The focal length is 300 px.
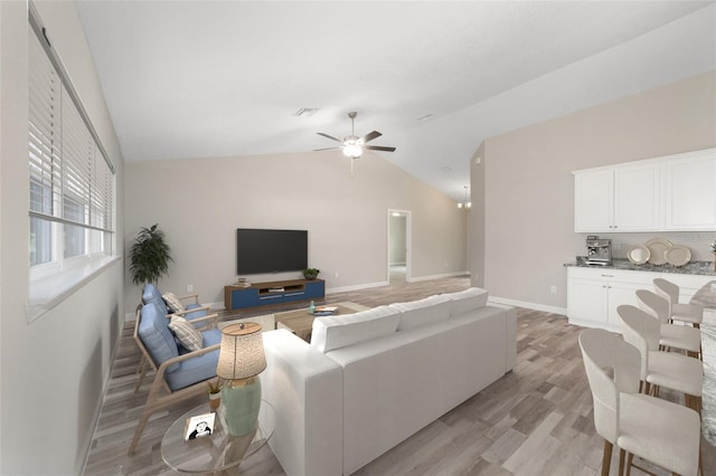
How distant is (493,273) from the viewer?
6.08 m

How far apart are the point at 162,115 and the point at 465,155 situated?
6.13m

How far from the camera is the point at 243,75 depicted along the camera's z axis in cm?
263

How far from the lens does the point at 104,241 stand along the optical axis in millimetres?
3381

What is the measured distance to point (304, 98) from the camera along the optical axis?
339 cm

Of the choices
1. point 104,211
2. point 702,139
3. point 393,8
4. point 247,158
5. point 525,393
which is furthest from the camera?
point 247,158

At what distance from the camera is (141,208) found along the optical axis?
4.89 meters

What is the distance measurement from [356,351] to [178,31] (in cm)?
231

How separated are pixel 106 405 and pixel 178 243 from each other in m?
3.23

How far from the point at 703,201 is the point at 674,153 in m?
0.77

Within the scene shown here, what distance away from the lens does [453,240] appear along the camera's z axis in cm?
1016

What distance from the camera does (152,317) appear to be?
82.7 inches

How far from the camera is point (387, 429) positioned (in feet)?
6.01

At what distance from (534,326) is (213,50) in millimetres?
5068

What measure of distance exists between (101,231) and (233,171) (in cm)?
279

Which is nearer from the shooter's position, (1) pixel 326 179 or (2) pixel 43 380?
(2) pixel 43 380

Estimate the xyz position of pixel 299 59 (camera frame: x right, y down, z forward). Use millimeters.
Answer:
(-498, -1513, 2533)

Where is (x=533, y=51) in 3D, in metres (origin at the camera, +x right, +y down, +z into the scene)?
(1.86, -1.98, 3.17)

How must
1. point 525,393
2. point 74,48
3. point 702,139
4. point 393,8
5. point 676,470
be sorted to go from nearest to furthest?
point 676,470
point 74,48
point 393,8
point 525,393
point 702,139

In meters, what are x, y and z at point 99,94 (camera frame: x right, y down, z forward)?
(-2.14, -1.19, 2.47)

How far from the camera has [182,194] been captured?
521 cm

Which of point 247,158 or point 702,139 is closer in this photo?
point 702,139

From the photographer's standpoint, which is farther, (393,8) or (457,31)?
(457,31)
